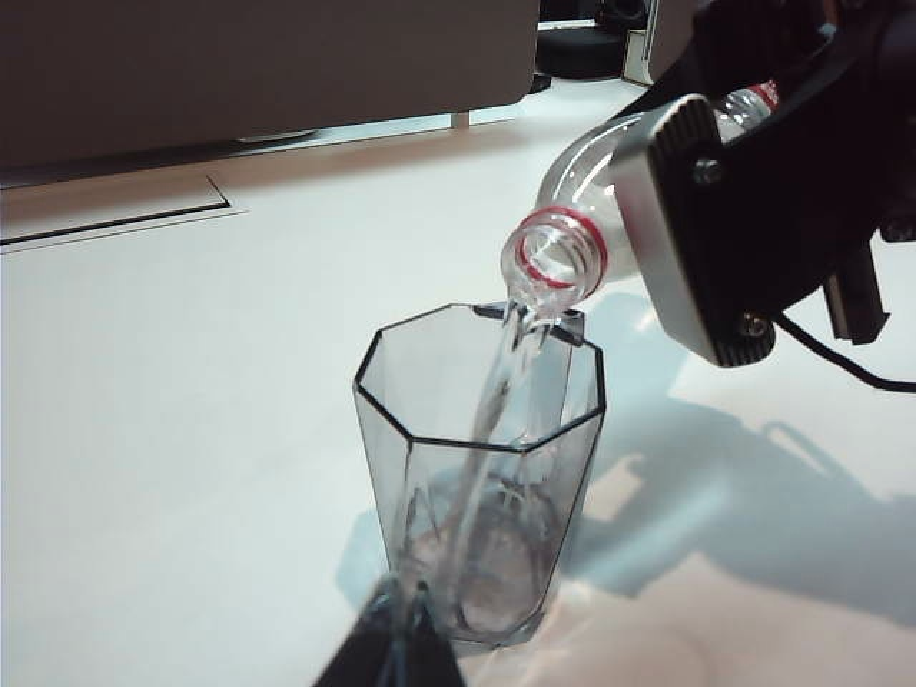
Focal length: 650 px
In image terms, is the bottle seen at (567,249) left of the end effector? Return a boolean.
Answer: false
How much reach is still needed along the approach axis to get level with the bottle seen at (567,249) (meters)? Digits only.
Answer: 0.137
